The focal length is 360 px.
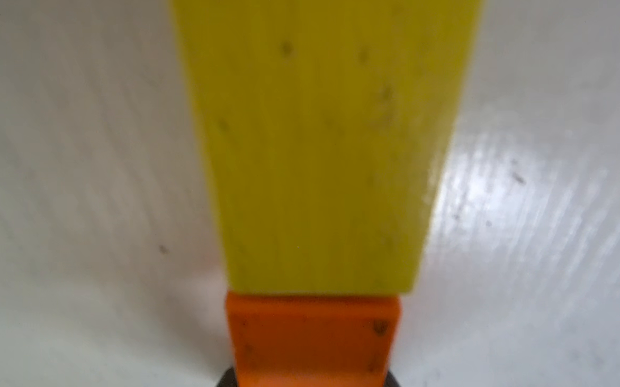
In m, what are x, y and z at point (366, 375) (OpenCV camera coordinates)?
(0.011, 0.034, 0.072)

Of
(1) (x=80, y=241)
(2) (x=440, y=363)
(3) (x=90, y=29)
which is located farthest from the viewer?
(2) (x=440, y=363)

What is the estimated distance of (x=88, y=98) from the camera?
0.050m

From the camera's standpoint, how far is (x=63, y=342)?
3.42 inches

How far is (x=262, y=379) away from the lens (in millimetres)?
73

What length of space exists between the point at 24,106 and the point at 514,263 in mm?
86

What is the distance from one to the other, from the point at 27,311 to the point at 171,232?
4.5cm

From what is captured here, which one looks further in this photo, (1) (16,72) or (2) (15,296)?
(2) (15,296)

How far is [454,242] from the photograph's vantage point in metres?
0.066

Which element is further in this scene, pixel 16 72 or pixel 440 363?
pixel 440 363

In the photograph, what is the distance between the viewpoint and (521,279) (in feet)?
0.232

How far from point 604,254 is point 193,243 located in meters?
0.076

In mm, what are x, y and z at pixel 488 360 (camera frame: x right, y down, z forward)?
(44, 39, 89)

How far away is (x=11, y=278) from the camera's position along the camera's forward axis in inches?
2.89

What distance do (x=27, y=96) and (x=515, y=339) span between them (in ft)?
0.342

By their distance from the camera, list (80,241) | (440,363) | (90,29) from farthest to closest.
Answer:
(440,363) > (80,241) > (90,29)

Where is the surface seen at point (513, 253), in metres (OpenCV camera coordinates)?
(0.038, 0.011, 0.067)

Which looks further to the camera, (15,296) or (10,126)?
(15,296)

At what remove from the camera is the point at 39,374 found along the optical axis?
0.096 metres

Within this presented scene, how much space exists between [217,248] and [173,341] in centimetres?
3.4

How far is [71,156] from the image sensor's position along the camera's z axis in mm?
56

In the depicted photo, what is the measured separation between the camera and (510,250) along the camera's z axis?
0.066 metres
